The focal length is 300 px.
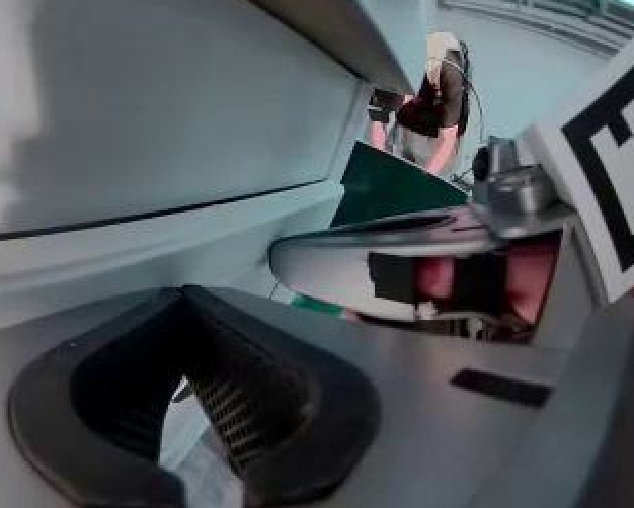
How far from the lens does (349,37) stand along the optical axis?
13.6 centimetres

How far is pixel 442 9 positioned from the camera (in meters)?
3.103

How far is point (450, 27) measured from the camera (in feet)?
10.390

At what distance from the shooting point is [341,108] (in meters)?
0.212

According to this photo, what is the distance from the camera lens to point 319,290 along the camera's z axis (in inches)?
6.18

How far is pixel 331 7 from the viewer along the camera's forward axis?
0.105 m
